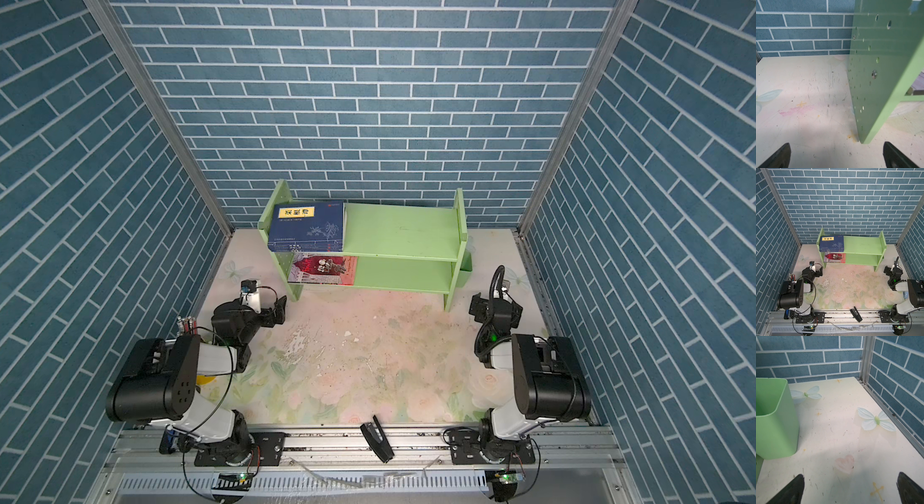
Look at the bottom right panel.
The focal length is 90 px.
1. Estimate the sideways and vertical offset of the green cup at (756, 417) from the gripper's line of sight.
left: 3.9 inches; up: 1.9 inches
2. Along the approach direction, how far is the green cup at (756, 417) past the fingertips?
1.4 inches
